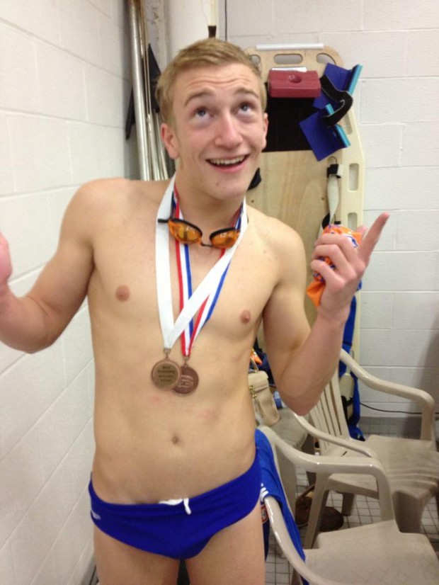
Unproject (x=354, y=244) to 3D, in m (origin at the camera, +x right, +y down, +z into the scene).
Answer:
(0.25, -0.09, 0.92)

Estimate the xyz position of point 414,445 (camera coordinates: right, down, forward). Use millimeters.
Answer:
(839, 659, 2174)

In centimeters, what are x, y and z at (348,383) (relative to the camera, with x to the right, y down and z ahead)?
(68, 48, 267)

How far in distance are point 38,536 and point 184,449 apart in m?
0.71

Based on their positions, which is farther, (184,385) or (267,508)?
(267,508)

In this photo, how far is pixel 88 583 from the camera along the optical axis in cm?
186

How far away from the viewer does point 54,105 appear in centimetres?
152

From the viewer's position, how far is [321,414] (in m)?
2.32

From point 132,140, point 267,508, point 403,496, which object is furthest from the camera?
point 132,140

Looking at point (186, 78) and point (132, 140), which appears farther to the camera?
point (132, 140)

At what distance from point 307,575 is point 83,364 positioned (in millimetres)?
1003

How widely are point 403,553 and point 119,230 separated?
1.27m

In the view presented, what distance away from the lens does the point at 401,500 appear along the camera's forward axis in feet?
6.31

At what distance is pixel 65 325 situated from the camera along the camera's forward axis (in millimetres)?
1121

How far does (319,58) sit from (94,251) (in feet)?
6.49

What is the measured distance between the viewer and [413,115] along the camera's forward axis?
259 centimetres

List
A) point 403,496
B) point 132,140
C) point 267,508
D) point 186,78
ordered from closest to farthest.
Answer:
1. point 186,78
2. point 267,508
3. point 403,496
4. point 132,140

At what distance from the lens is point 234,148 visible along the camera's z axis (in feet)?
3.23

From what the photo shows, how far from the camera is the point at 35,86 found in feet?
4.59

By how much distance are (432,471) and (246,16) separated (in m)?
2.29

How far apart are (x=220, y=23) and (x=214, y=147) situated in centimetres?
194

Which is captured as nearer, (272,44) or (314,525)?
(314,525)

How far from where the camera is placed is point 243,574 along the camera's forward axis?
1116mm
